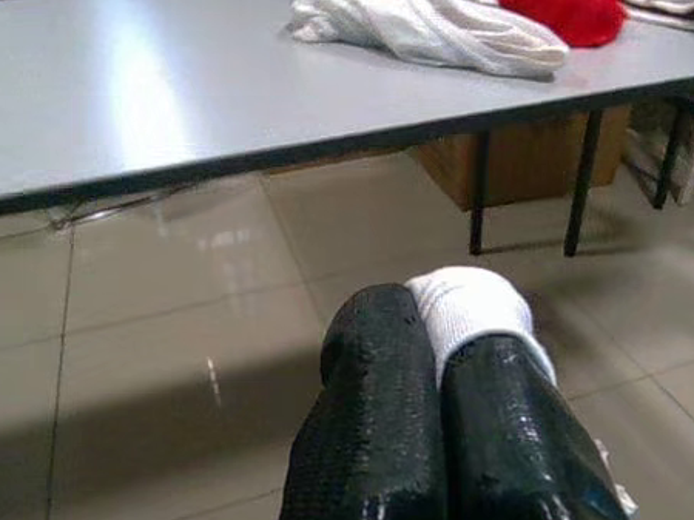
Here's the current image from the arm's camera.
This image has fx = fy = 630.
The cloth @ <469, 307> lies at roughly 8 centimeters from the camera.
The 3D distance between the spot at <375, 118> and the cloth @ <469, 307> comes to 41 centimeters.
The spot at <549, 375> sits 7 centimeters from the camera.
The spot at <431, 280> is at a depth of 9 centimeters.
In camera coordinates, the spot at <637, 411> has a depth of 109 centimeters.
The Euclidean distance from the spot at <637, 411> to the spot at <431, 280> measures 116 centimeters.
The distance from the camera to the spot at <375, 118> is 48 centimeters.
